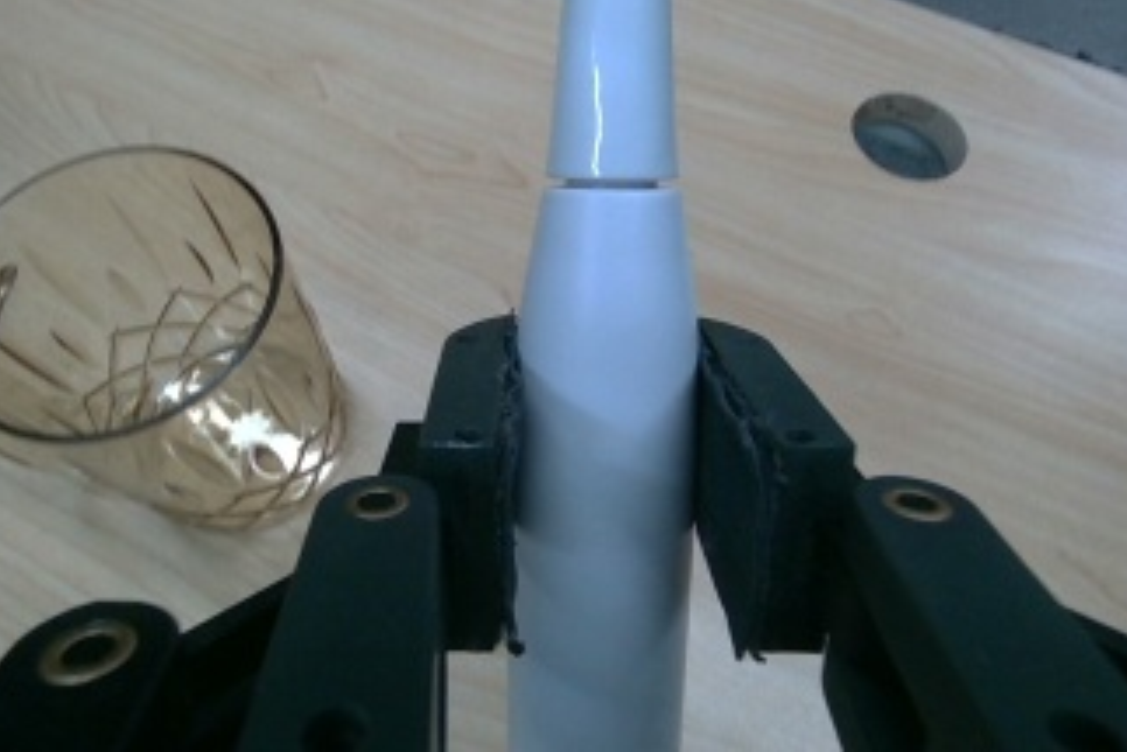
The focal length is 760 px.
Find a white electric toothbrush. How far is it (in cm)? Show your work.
Position in the image: (610, 334)
Endpoints: (519, 330), (694, 334)
Size in the image = √((694 - 519)² + (334 - 330)²) = 175 px
Physical size ≈ 2.1 cm
Distance from the camera = focal length · physical size / size in the image = 760 · 2.1 / 175 = 9.1 cm
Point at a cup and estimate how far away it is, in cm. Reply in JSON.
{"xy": [110, 348], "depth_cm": 22.2}
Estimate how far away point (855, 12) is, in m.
0.360
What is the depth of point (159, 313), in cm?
22.8
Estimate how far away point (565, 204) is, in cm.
8.8
